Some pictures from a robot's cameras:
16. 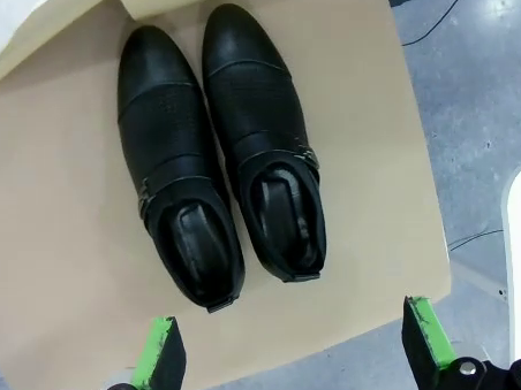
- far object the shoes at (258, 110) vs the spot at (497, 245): the spot at (497, 245)
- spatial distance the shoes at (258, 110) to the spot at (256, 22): 3.9 inches
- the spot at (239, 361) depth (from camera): 18.5 inches
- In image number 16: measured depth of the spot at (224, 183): 14.4 inches
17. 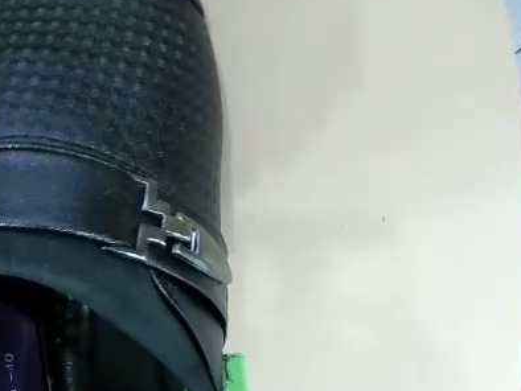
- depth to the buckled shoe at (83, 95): 4.1 inches
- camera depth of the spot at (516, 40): 43.4 inches
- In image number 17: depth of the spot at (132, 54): 4.5 inches
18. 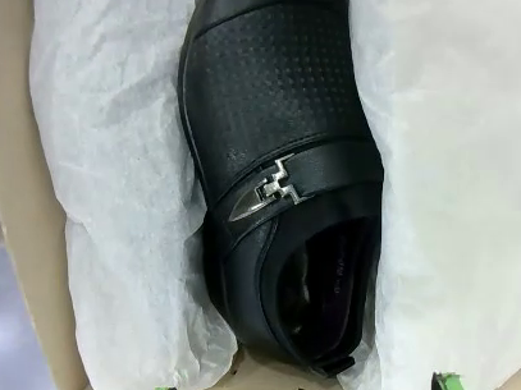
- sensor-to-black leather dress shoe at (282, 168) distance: 8.8 inches
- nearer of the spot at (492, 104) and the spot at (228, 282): the spot at (492, 104)
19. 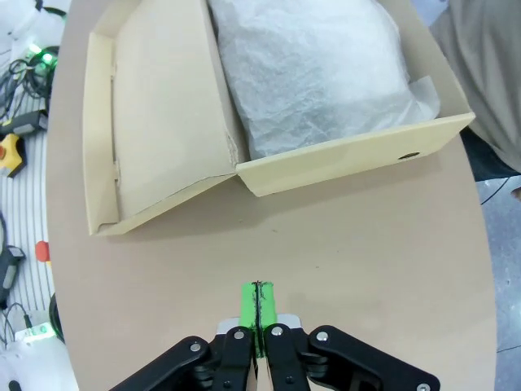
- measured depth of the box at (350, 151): 8.8 inches
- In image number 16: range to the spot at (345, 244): 18.2 inches
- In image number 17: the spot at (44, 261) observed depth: 3.4 inches
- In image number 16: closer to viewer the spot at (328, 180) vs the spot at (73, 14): the spot at (73, 14)
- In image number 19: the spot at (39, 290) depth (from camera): 19.8 inches
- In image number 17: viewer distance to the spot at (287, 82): 7.5 inches
